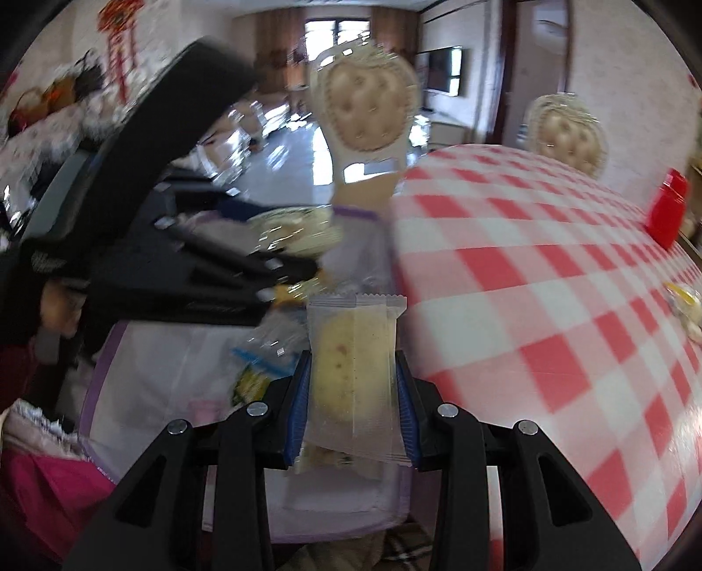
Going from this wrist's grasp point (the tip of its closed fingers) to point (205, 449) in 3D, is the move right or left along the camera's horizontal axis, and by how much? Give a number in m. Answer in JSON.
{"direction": "left", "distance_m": 0.044}

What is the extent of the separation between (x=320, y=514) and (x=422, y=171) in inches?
18.18

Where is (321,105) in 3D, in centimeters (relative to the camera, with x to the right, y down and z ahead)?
(-10.9, -66.5, 79.1)

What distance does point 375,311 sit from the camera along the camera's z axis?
0.412 ft

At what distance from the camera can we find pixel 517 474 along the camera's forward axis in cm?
5.1

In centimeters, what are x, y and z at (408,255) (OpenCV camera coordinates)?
(4.9, -3.2, 23.3)

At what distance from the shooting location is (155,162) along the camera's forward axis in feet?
0.201

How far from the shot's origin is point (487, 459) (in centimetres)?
6.2

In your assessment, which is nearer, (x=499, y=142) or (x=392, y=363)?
(x=392, y=363)

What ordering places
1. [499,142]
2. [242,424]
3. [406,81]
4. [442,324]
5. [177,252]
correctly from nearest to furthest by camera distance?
[242,424] < [177,252] < [442,324] < [406,81] < [499,142]

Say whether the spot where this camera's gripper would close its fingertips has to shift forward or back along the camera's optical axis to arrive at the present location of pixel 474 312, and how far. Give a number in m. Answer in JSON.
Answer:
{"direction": "forward", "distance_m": 0.058}

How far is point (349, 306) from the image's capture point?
126 millimetres

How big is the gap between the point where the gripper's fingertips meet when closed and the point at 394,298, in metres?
0.039

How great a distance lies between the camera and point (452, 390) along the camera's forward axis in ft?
0.479

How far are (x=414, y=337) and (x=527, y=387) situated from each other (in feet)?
0.284

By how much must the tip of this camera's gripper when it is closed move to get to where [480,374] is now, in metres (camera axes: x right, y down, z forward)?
(0.079, 0.015, 0.023)

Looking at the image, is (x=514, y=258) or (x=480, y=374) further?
(x=514, y=258)

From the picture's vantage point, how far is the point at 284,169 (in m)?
2.475

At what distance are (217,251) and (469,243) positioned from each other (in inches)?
8.88

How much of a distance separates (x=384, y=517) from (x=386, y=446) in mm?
153

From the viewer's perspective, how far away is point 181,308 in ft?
0.301

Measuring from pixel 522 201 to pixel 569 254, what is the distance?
13.0 centimetres

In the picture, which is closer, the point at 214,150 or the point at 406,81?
the point at 406,81

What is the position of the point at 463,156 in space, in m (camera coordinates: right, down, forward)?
(0.232, -0.283, 0.479)

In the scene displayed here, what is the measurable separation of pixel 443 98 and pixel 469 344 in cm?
402.2

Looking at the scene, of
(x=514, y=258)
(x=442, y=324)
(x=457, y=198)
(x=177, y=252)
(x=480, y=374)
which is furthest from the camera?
(x=457, y=198)

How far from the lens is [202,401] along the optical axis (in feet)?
0.772
